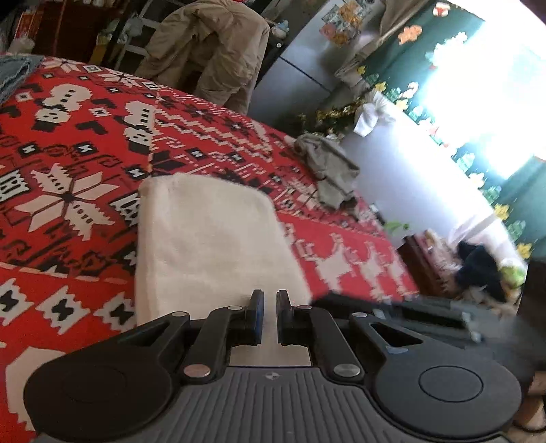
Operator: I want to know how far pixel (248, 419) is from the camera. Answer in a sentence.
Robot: Measured from the camera, pixel (248, 419) is 4.4cm away.
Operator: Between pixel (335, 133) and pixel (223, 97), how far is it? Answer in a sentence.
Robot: As the crow flies, pixel (223, 97) to pixel (335, 133) is 81.7cm.
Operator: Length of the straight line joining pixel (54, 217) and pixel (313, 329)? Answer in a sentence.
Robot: Taking depth into account, pixel (54, 217) and pixel (313, 329) are 20.4cm apart.
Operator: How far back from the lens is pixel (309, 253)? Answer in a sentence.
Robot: The z-distance from the camera to pixel (309, 253) is 33.3cm.
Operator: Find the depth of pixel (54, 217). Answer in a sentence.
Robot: In camera coordinates, pixel (54, 217) has a depth of 14.7cm.
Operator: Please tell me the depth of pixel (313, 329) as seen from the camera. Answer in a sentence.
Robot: The estimated depth of pixel (313, 329) from the camera is 8.6cm.
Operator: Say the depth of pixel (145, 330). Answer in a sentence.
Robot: Pixel (145, 330) is at a depth of 7.7cm.
